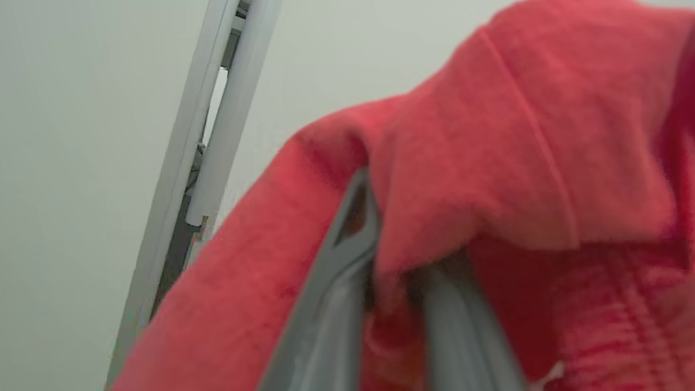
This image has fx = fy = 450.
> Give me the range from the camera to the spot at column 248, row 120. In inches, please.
approximately 22.5 inches
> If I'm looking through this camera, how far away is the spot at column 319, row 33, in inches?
approximately 22.3 inches
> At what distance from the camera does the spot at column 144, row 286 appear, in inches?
approximately 23.1 inches
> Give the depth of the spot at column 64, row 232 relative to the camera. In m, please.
approximately 0.534 metres
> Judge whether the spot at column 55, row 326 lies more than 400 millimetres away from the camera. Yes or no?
yes
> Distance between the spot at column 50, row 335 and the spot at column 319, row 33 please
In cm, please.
approximately 47.5 centimetres
